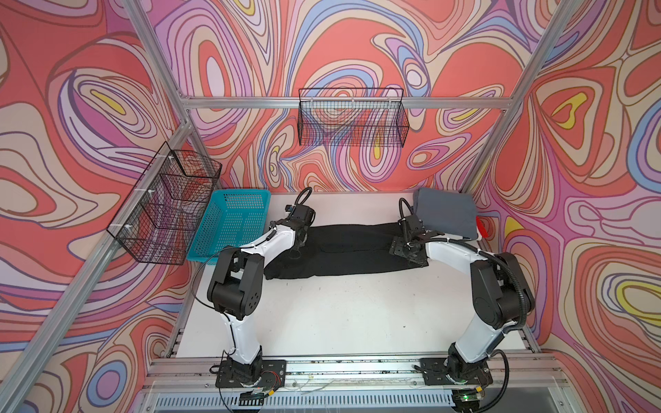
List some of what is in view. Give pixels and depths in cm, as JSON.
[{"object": "black t shirt", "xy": [333, 248], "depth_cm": 102.2}, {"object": "aluminium base rail", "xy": [161, 374], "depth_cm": 75.8}, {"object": "aluminium frame crossbar", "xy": [186, 102], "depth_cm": 91.1}, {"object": "red folded t shirt", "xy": [483, 231], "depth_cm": 105.5}]
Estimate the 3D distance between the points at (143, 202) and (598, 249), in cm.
119.6
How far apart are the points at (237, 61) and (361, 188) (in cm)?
73.8
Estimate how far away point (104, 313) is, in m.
0.61
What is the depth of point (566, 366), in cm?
74.0
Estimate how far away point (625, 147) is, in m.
0.58
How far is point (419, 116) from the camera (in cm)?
100.5
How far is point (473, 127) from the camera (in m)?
1.03
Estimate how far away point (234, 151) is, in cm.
110.4
